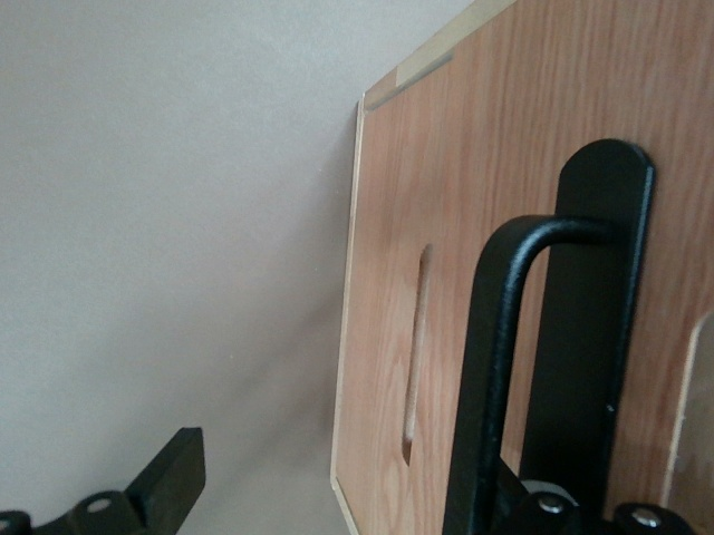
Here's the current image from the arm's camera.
which of the top drawer at pixel (436,168) and the handle at pixel (495,368) does the camera see from farther away
the top drawer
So how far away from us is the spot at (457,262) in this picture, in centimetres? Round it. Spell it out.
nineteen centimetres
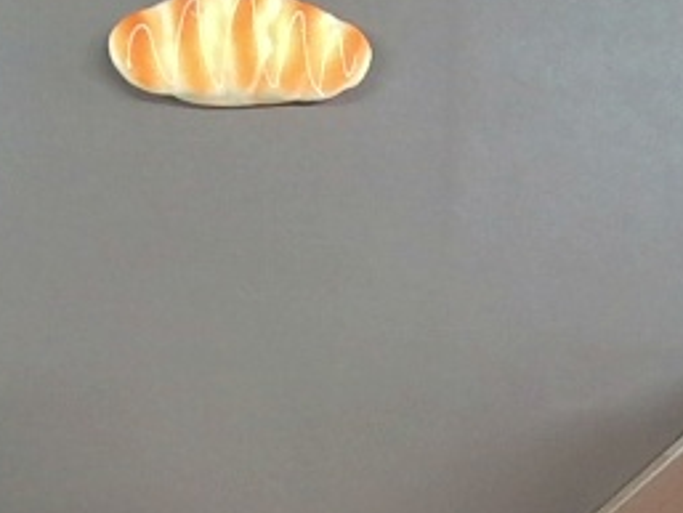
So how far away from us is the roll at pixel (240,41) in this picture, in centimetres? Round it. Spell it out.
fifty-one centimetres
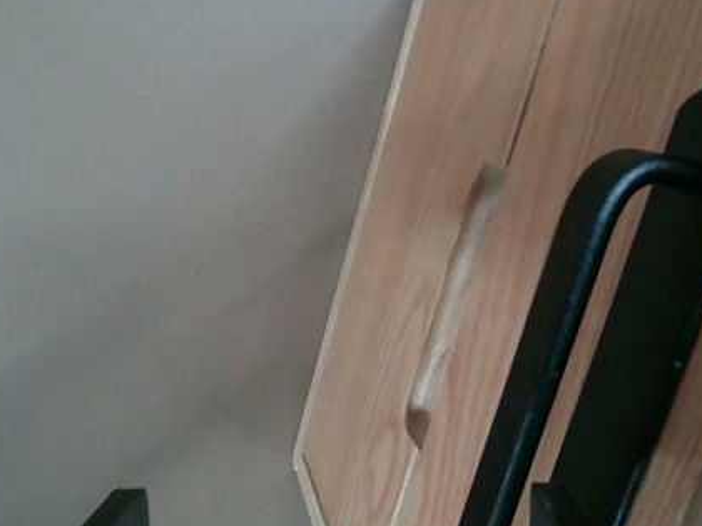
So how far away from us is the spot at (91,431) in this picture, in centimetres? Round it. Spell it out.
thirty-nine centimetres
